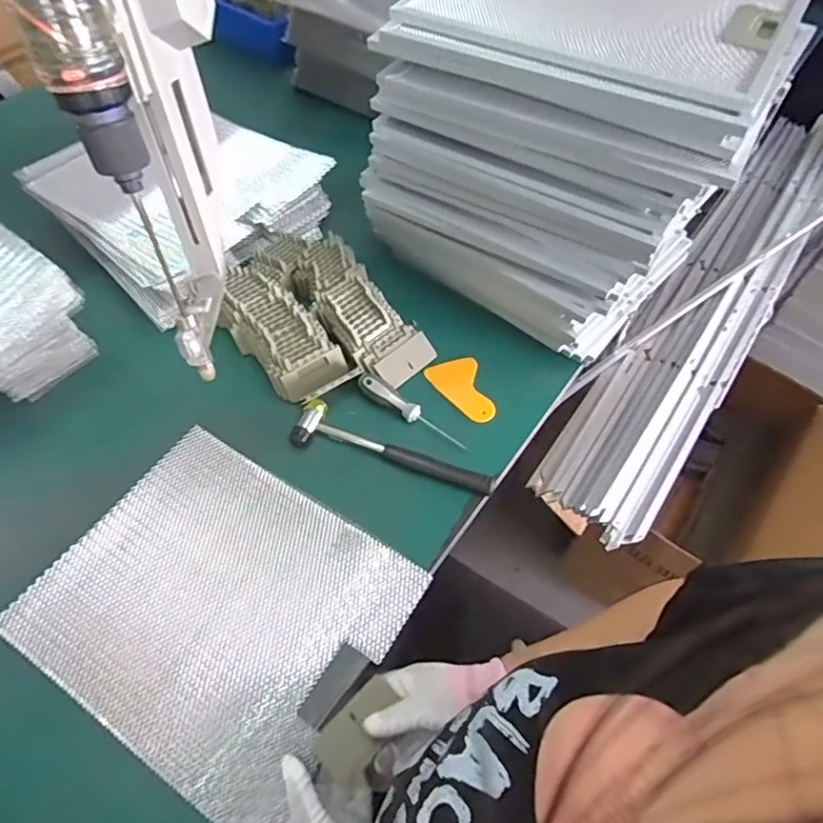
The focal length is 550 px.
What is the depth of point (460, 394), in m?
0.709
